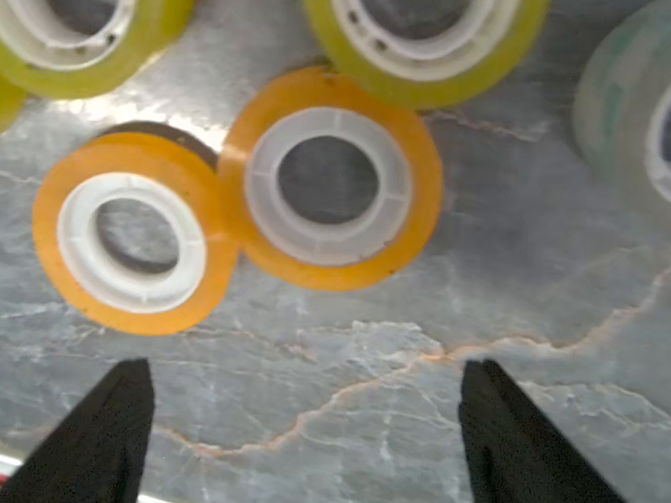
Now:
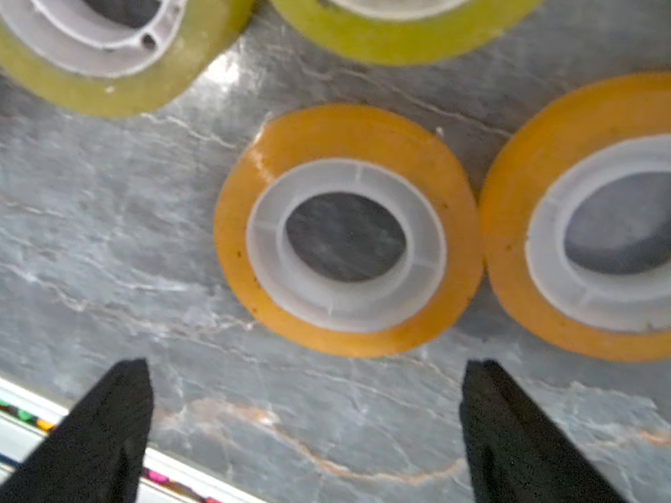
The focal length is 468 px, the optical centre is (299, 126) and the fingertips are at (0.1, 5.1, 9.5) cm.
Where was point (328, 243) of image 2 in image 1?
[136, 245]
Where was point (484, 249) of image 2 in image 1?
[233, 223]
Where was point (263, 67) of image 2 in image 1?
[49, 120]
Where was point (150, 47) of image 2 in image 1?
out of view
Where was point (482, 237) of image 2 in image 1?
[230, 214]
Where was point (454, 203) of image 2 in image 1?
[195, 190]
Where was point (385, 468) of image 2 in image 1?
[247, 439]
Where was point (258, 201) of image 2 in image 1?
[59, 219]
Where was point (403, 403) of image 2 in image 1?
[239, 372]
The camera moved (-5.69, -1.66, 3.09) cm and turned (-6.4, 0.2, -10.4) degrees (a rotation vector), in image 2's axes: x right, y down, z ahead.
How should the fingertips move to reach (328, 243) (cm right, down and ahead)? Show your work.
Same point in image 1: (136, 245)
Lens distortion: small
Corrected for the turn = (136, 245) rotated by (6.4, -0.2, 10.4) degrees = (123, 160)
Disparity in x = 123 − 328 = -205 px
Pixels from centre = 123 − 299 = -176 px
Depth = (focal length × move right − pixels from centre × move ahead) / disparity = (468 × (-5.69) − (-176) × 3.09) / (-205) = (-2662.92 − (-543.84)) / (-205) = -2119.08 / (-205) = 10.3 cm
Right of the camera ≈ 0.6 cm
Down from the camera ≈ 2.4 cm
Offset = (right, down, depth) − fingertips = (0.6, 2.4, 10.3) − (0.1, 5.1, 9.5) = (0.5, -2.7, 0.8) cm
Between the fingers? no
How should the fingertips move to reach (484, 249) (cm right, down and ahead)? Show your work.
Same point in image 1: (233, 223)
Lens distortion: small
Corrected for the turn = (233, 223) rotated by (6.4, -0.2, 10.4) degrees = (221, 156)
Disparity in x = 221 − 484 = -263 px
Pixels from centre = 221 − 299 = -78 px
Depth = (focal length × move right − pixels from centre × move ahead) / disparity = (468 × (-5.69) − (-78) × 3.09) / (-263) = (-2662.92 − (-241.02)) / (-263) = -2421.9 / (-263) = 9.2 cm
Right of the camera = (x − centre x) × depth / focal length = (484 − 299) × 9.2 / 468 = 3.6 cm
Down from the camera = (y − centre y) × depth / focal length = (249 − 126) × 9.2 / 468 = 2.4 cm
Offset = (right, down, depth) − fingertips = (3.6, 2.4, 9.2) − (0.1, 5.1, 9.5) = (3.5, -2.7, -0.3) cm
Between the fingers? no
